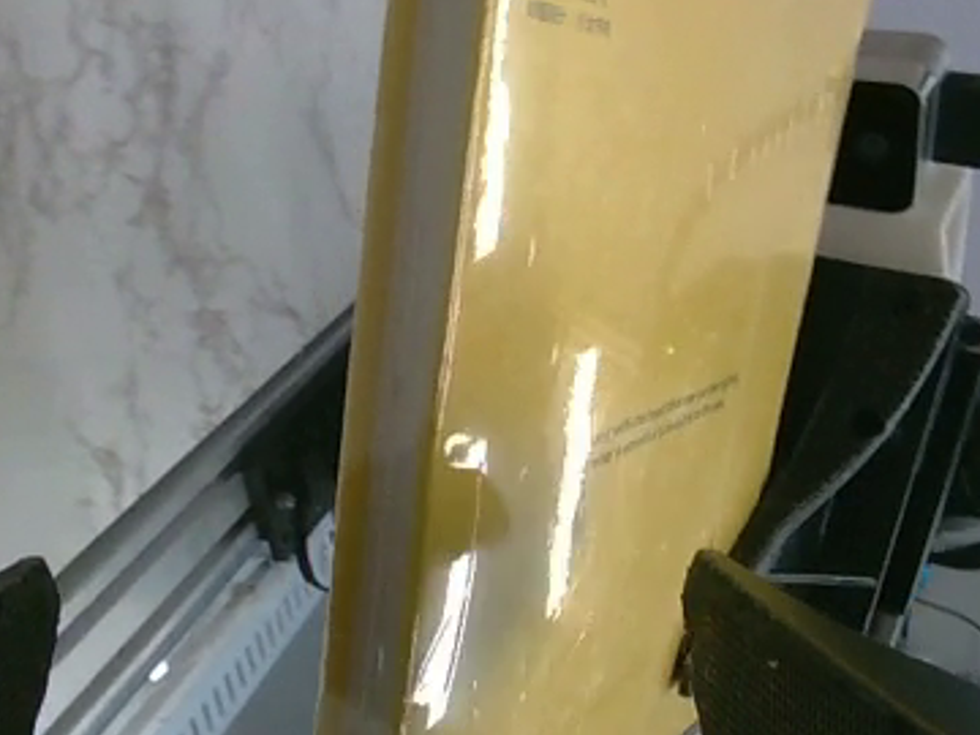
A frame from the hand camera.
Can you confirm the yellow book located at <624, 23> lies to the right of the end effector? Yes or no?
yes
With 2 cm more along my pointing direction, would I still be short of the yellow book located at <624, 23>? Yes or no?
yes
